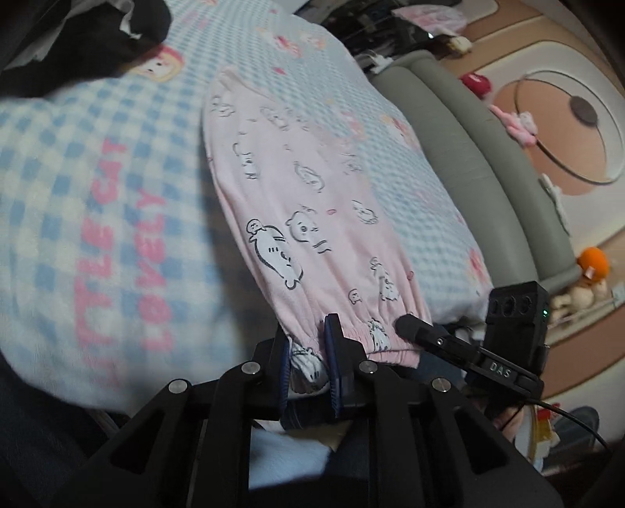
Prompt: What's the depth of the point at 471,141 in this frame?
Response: roughly 809 mm

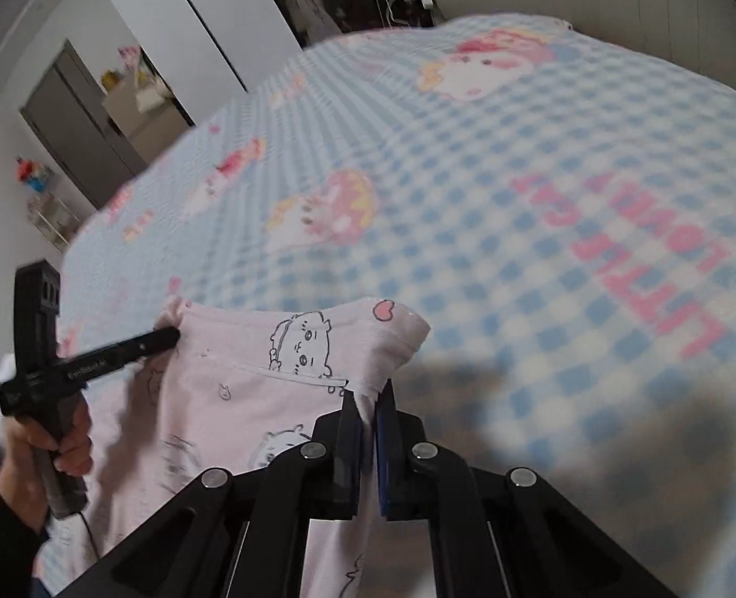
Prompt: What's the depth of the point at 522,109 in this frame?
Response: roughly 228 mm

